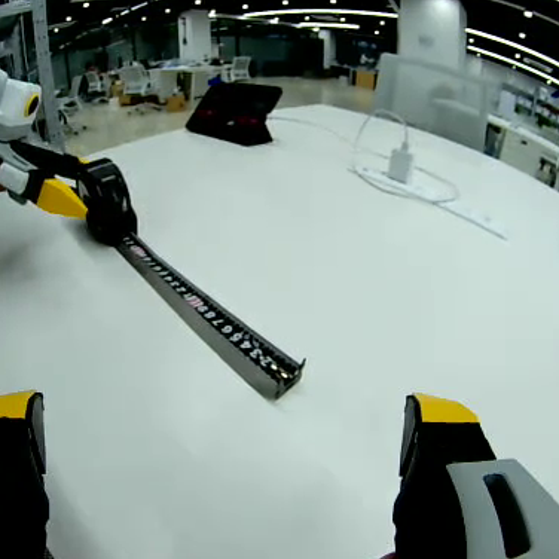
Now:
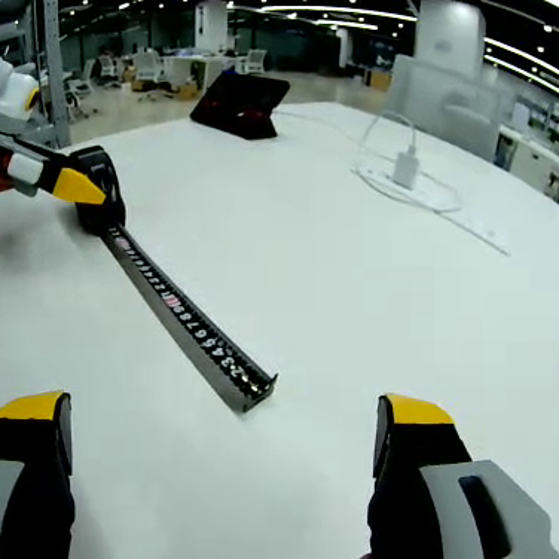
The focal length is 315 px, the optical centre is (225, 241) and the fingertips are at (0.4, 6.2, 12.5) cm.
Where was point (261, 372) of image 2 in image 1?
[289, 359]
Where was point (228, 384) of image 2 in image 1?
[258, 373]
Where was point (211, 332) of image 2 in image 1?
[237, 327]
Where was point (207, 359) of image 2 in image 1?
[236, 352]
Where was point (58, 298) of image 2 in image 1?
[78, 306]
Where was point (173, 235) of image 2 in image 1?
[182, 241]
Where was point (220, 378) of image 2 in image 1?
[250, 368]
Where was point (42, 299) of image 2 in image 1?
[63, 308]
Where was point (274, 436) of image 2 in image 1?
[299, 424]
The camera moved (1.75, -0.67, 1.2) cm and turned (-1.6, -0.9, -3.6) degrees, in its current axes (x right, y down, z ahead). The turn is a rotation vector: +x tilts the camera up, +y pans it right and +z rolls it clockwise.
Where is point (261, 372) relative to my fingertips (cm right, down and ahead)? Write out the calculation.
Same point in image 1: (289, 359)
Lens distortion: too large to triangulate
Depth by eye ≈ 18.5 cm
Right of the camera ≈ 2.3 cm
Down from the camera ≈ 8.2 cm
From the fingertips = (right, down, depth) − fingertips = (2.3, 8.2, 18.5) − (0.4, 6.2, 12.5) = (1.9, 2.0, 6.0) cm
Between the fingers? no
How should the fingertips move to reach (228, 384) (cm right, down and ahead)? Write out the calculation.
Same point in image 1: (258, 373)
Lens distortion: small
Corrected for the turn = (258, 373) rotated by (1.6, 0.9, 3.6) degrees = (255, 365)
Disparity in x = 255 − 228 = 27 px
Pixels from centre = 255 − 225 = 30 px
Depth = (focal length × move right − pixels from centre × move ahead) ÷ disparity = (315 × 1.75 − 30 × 1.2) ÷ 27 = (551.25 − 36) ÷ 27 = 515.25 ÷ 27 = 19.1 cm
Right of the camera ≈ 0.2 cm
Down from the camera ≈ 9.3 cm
From the fingertips = (right, down, depth) − fingertips = (0.2, 9.3, 19.1) − (0.4, 6.2, 12.5) = (-0.2, 3.1, 6.6) cm
Between the fingers? no
